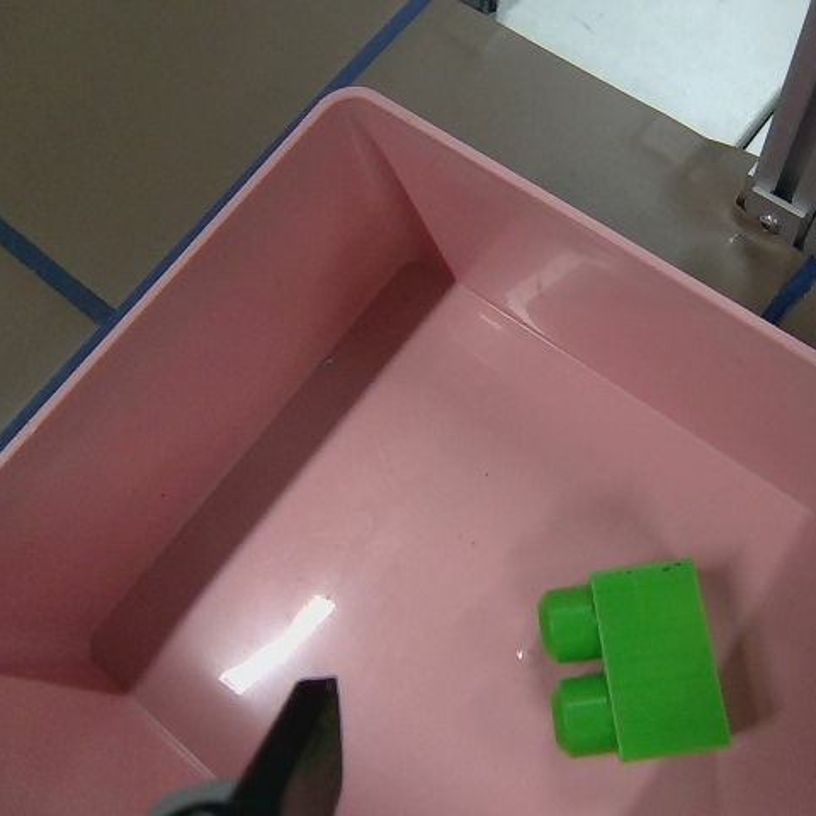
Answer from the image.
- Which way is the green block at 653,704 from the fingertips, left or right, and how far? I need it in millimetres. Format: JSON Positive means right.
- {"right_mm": 33}
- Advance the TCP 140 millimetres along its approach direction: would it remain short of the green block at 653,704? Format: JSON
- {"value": false}
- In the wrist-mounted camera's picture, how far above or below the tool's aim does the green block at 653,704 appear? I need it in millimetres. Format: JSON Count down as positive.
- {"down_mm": 51}
